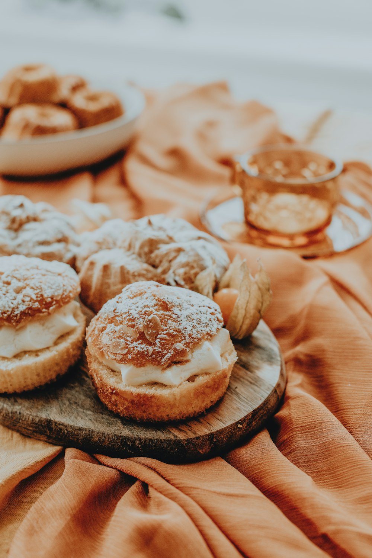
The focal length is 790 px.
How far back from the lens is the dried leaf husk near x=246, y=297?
Close to 0.468 m.
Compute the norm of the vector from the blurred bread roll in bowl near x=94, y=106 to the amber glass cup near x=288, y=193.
I get 0.246 m.
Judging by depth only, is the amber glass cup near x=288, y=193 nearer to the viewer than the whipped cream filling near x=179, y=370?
no
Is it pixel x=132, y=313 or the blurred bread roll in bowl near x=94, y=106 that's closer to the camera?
Should be pixel x=132, y=313.
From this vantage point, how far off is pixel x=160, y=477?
Somewhere near 0.405 m.
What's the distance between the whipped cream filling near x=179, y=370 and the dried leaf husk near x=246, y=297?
Estimated: 0.071 m.
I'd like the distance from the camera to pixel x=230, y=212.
Its depth is about 0.641 m.
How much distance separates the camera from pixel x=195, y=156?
Its depth is about 0.724 m.
